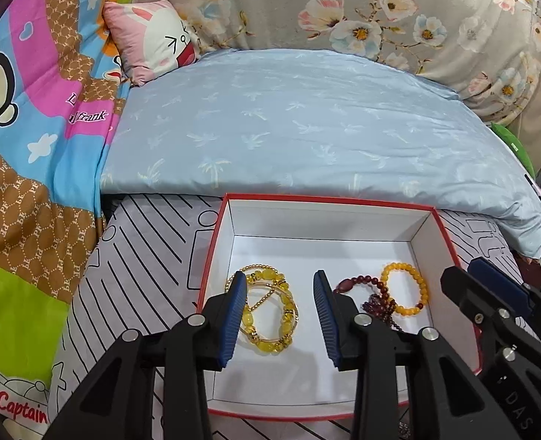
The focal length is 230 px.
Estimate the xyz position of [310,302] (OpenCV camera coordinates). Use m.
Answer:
(0.039, 0.080, 0.211)

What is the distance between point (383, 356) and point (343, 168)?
268mm

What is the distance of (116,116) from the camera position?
0.37 m

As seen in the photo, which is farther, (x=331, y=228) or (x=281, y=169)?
(x=281, y=169)

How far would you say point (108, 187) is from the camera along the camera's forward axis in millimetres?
271

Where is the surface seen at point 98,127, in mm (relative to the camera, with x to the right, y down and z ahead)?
(-313, -164, 305)

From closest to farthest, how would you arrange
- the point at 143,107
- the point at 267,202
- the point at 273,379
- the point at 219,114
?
the point at 273,379, the point at 267,202, the point at 219,114, the point at 143,107

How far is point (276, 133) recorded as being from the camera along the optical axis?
0.34 metres

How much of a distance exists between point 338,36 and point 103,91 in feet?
2.87

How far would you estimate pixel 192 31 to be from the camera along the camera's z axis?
26.52 inches

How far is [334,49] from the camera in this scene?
748 millimetres

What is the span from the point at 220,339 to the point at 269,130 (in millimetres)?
328

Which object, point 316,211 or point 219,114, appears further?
point 219,114

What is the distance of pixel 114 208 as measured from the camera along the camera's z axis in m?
0.29

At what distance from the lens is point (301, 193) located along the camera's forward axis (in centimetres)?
26.8

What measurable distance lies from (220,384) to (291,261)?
0.14 meters

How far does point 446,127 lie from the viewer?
1.524 ft

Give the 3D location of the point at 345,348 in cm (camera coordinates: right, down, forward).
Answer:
(2.5, 4.4, 6.6)

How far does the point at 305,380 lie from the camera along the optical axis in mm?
161

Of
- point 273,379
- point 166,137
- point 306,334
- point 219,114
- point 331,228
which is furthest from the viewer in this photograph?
point 219,114

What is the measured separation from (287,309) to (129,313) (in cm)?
16.2

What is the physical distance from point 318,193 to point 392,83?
0.70 metres

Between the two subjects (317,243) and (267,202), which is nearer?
(267,202)
